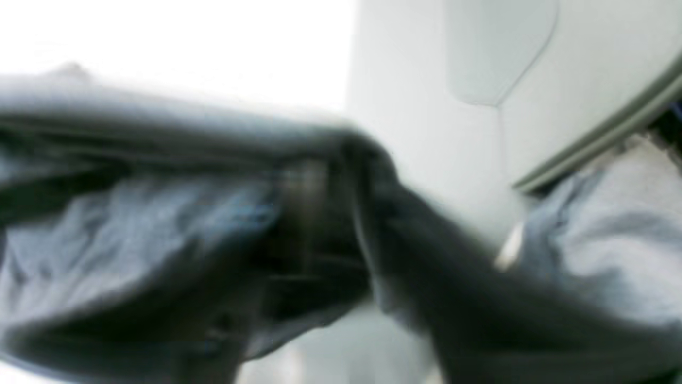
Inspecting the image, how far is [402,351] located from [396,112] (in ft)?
0.738

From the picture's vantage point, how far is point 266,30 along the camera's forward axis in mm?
341

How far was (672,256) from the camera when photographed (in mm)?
166

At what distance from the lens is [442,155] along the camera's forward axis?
0.972 ft

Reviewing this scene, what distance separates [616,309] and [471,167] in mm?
160

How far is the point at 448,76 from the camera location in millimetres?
338

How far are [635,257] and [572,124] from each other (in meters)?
0.111

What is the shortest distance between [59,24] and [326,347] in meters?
0.443

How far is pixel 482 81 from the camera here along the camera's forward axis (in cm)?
33.6

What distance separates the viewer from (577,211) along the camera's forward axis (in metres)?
0.205

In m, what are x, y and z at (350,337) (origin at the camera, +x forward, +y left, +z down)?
(0.203, -0.006, 0.101)

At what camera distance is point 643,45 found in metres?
0.186

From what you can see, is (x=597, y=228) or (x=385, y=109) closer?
(x=597, y=228)

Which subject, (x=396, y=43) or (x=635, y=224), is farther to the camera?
(x=396, y=43)

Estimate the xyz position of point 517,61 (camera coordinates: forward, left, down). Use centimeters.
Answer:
(30.1, -18.2, -13.6)

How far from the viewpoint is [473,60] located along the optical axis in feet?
1.139

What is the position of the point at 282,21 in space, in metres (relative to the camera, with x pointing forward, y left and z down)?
(0.349, 0.071, -0.205)

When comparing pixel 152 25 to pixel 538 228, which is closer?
pixel 538 228

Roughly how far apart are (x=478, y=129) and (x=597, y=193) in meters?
0.132

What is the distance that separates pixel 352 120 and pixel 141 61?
0.749 ft

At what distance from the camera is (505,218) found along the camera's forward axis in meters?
0.273
